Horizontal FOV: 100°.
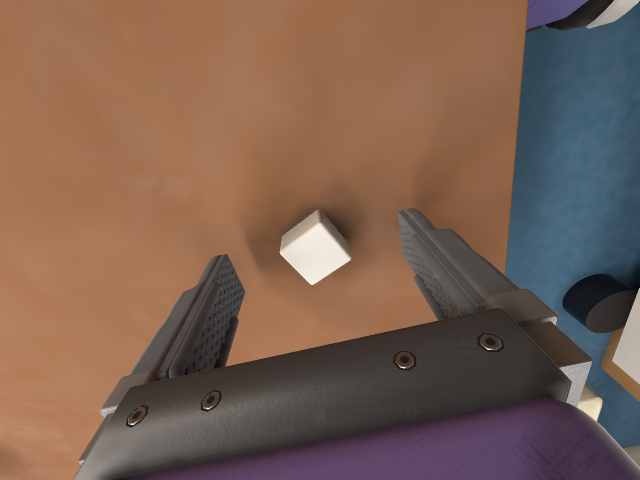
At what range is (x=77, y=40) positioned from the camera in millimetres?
120

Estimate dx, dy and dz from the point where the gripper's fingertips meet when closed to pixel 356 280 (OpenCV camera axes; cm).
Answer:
(2.7, 2.0, 3.3)

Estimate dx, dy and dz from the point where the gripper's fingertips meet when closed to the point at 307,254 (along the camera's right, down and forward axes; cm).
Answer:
(-0.5, 0.0, -0.3)

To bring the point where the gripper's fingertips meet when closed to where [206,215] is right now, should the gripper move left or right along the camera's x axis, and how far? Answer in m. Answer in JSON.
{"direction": "left", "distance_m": 0.065}

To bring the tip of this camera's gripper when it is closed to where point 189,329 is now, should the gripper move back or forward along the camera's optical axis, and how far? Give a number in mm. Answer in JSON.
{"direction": "back", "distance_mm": 53}

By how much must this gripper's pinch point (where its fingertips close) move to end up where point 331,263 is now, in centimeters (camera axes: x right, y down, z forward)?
(0.8, 0.5, 0.0)

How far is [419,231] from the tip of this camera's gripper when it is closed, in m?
0.058

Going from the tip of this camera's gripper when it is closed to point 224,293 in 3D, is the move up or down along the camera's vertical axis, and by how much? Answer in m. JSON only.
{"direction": "down", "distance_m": 0.019}

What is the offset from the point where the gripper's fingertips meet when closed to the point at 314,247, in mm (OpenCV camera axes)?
(-1, -4, -5)

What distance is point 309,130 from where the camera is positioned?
141mm

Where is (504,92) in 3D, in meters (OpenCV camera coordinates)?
(0.094, -0.075, 0.138)

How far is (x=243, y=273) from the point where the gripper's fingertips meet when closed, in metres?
0.057

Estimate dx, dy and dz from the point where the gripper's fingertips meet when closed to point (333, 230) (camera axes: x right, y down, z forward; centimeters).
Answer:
(1.0, -1.3, 0.2)

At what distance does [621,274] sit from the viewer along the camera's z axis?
1.319 metres

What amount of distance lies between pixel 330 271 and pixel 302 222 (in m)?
0.033

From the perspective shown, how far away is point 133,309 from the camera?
0.619ft

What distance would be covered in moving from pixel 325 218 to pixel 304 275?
35 millimetres

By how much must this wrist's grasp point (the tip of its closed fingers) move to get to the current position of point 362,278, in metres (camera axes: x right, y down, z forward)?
(0.031, 0.019, 0.033)

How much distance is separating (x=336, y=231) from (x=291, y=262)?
0.033m

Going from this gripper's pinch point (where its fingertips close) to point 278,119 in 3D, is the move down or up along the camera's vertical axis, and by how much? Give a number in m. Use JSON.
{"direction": "up", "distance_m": 0.069}
